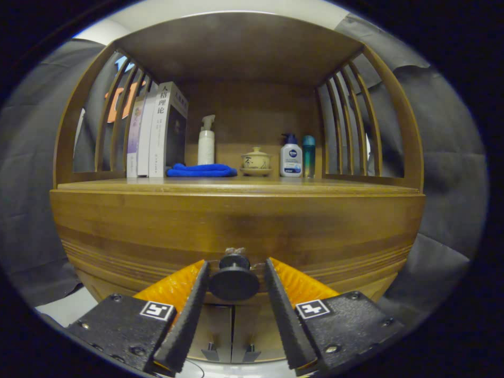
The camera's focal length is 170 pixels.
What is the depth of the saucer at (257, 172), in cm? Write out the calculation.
Physical span ≈ 7.3 cm
Edges: (241, 171), (270, 171)
Apparent span = 270 - 241 = 29 px
Depth = focal length × physical span / apparent span = 170 × 7.3 / 29 = 42.8 cm
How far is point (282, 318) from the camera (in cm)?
6.3
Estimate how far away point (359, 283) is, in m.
0.141
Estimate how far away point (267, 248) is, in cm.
14.0
